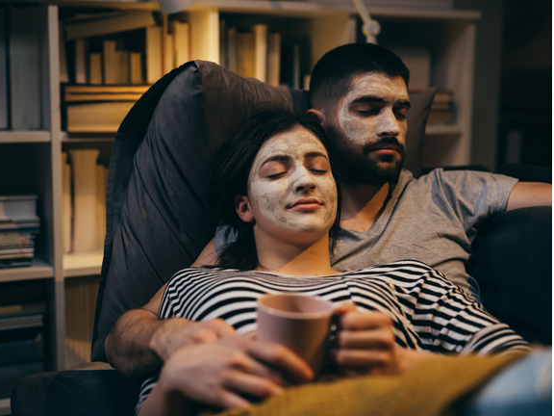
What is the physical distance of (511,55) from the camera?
10.5 feet

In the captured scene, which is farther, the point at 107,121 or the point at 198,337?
the point at 107,121

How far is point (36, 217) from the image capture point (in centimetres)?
162

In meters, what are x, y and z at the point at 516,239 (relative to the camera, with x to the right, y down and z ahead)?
(0.51, 0.07, 1.18)

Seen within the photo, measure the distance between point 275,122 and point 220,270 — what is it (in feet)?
1.07

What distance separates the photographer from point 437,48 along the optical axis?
2.27 meters

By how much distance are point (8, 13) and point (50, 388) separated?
1150 mm

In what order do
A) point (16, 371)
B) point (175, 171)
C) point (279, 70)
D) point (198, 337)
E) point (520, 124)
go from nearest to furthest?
1. point (198, 337)
2. point (175, 171)
3. point (16, 371)
4. point (279, 70)
5. point (520, 124)

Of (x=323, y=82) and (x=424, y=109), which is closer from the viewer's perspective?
(x=323, y=82)

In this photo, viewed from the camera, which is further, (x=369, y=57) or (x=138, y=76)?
(x=138, y=76)

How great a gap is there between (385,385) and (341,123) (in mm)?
793

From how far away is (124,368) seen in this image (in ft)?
3.03

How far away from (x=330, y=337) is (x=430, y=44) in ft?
6.07

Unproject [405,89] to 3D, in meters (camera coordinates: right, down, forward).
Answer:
(0.31, -0.29, 1.34)

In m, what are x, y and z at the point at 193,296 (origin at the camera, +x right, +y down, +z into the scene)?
(-0.14, 0.15, 0.90)

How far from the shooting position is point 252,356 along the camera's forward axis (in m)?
0.65

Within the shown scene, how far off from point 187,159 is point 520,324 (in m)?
0.78

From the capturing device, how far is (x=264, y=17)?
2124 mm

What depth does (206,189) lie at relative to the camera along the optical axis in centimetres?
121

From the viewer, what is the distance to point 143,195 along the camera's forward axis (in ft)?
4.05

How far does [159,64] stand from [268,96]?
64 cm

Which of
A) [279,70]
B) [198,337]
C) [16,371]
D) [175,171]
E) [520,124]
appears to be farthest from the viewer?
[520,124]

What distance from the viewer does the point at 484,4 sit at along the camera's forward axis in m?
2.85
